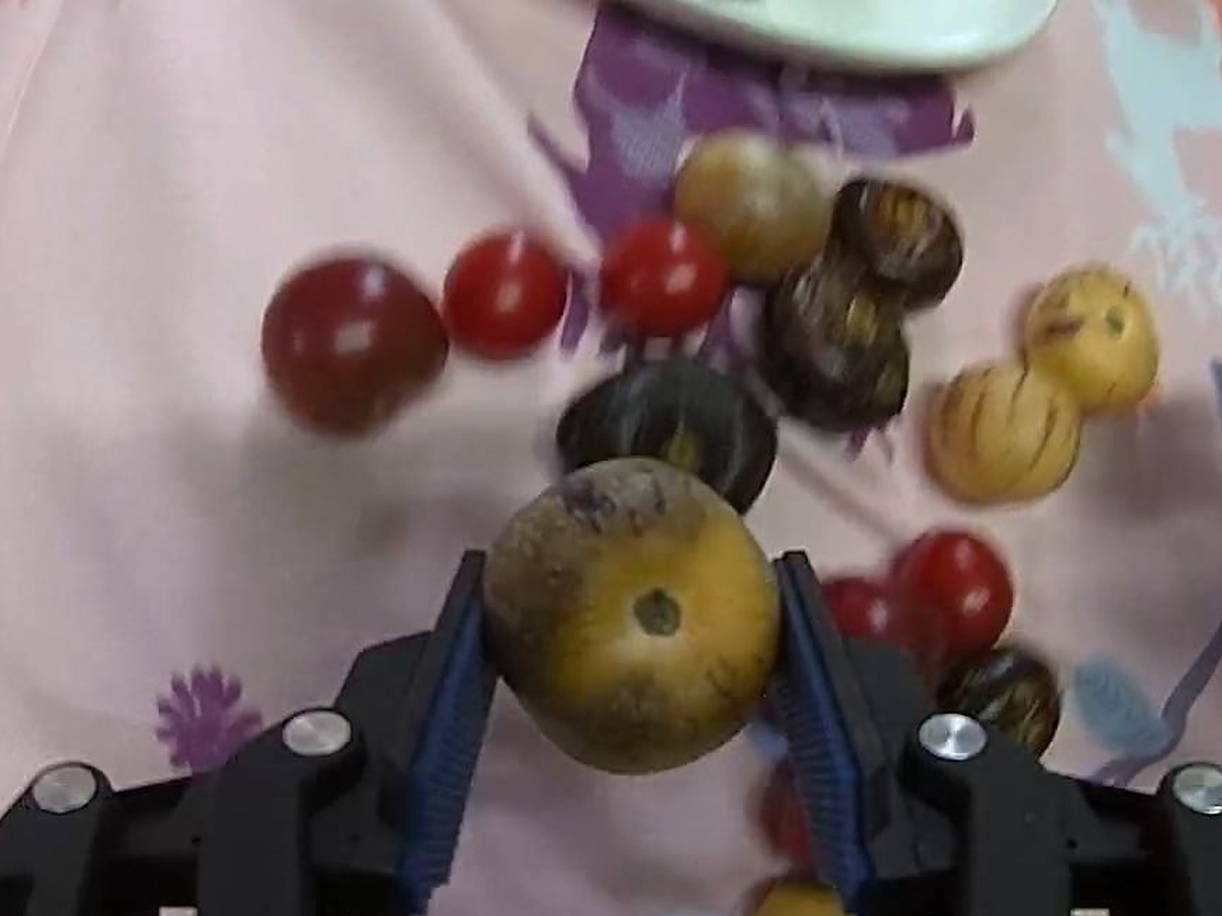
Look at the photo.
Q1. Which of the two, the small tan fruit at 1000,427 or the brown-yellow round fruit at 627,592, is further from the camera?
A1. the small tan fruit

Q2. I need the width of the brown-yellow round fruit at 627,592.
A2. 3.6 cm

